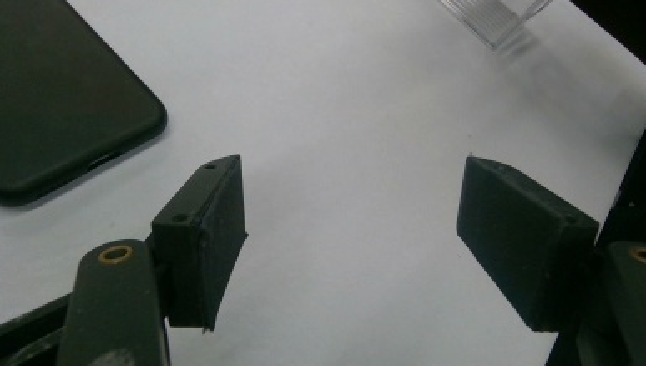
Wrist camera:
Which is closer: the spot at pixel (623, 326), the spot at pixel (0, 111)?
spot at pixel (623, 326)
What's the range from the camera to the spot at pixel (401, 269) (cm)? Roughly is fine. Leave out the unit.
19
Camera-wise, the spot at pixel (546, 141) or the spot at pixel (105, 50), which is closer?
spot at pixel (105, 50)
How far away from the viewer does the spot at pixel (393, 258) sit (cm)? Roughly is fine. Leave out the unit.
19
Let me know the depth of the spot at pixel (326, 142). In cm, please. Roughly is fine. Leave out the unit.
21
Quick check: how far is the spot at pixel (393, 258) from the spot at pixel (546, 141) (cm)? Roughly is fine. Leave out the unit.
20
